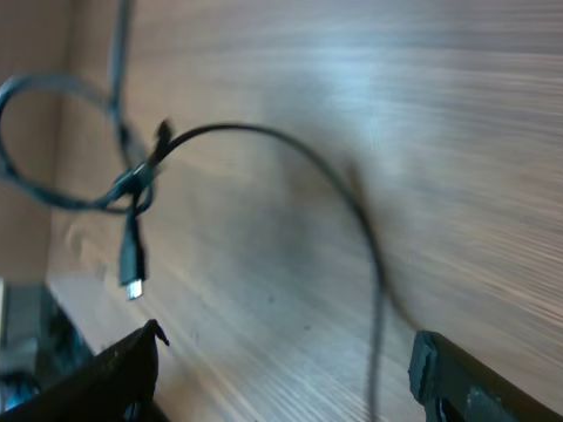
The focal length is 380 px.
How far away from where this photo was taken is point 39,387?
207.0 centimetres

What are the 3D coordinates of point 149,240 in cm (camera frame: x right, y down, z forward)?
(-19.4, 4.4, 56.5)

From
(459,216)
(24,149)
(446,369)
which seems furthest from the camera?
(24,149)

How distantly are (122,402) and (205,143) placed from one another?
41.3cm

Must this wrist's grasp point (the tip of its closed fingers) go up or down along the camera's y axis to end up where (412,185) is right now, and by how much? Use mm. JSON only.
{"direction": "up", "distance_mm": 54}

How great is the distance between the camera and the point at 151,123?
56.2cm

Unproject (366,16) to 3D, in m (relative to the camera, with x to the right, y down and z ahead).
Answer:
(0.071, -0.161, 0.311)

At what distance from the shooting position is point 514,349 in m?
0.237

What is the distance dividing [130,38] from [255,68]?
1.056 ft

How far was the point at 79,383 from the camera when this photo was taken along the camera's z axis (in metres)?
0.066

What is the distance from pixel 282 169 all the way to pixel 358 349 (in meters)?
0.181

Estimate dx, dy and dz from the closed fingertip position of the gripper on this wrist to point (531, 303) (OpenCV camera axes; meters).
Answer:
(0.153, 0.022, 0.135)

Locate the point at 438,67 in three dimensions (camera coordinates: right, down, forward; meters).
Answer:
(0.113, -0.104, 0.270)

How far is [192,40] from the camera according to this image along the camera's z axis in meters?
0.486

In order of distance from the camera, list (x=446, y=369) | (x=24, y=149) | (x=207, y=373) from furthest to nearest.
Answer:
(x=24, y=149) → (x=207, y=373) → (x=446, y=369)

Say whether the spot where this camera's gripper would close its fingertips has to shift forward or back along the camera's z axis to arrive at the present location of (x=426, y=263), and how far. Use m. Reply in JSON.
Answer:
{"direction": "forward", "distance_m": 0.182}

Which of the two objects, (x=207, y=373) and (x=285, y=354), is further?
(x=207, y=373)

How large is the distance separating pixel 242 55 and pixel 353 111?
16.9cm

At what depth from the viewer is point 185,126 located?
497 mm

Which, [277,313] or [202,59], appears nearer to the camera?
[277,313]

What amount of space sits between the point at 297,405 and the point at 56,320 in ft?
7.621

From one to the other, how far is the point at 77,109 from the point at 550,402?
2.812 feet

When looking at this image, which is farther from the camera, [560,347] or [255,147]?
[255,147]

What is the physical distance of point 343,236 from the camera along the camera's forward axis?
0.328m

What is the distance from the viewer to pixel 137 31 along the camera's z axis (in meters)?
0.592

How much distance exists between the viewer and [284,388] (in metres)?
0.377

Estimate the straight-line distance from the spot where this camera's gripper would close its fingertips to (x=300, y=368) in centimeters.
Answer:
29.1
